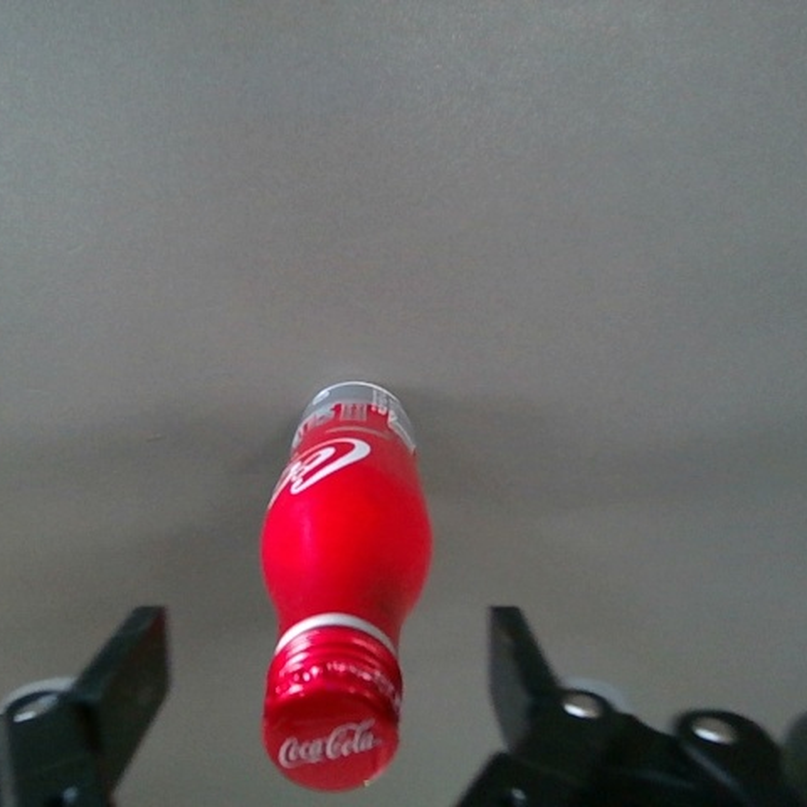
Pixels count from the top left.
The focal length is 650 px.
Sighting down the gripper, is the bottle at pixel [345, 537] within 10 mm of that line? No.
